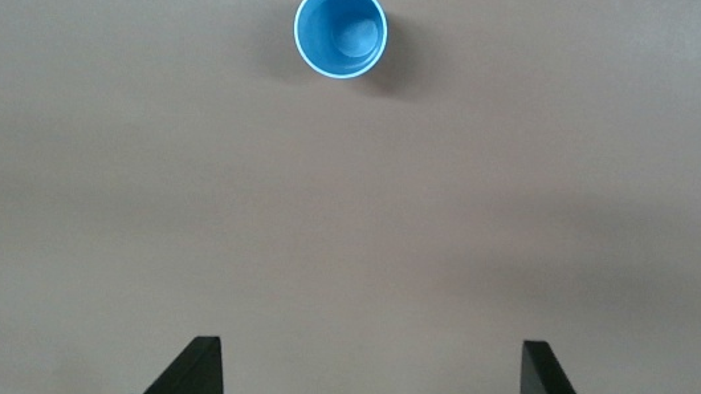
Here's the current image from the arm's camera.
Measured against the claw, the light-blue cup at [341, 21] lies left.
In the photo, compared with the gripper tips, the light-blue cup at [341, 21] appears higher.
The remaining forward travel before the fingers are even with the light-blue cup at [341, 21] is 0.381 m.
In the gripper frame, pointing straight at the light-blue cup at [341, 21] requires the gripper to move up.
